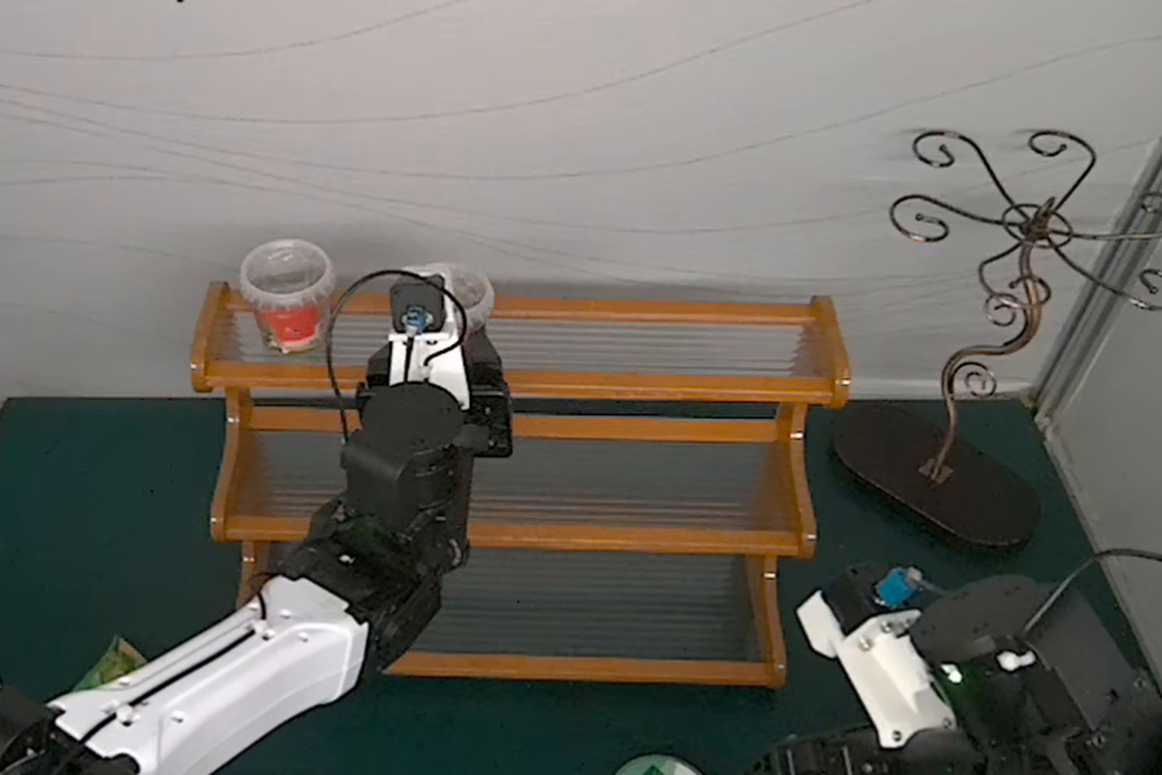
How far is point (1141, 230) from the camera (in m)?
1.077
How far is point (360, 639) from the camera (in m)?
0.627
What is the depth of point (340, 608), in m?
0.632
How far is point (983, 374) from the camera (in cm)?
106.2
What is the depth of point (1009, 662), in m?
0.465
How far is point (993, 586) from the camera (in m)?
0.506
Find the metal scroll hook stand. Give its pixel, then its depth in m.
(1015, 281), 0.862 m
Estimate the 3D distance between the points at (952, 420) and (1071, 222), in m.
0.229
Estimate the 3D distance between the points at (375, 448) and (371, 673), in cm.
13.3
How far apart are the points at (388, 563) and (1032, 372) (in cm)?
91.3
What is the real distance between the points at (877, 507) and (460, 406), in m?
0.604
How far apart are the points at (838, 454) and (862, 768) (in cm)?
68.5
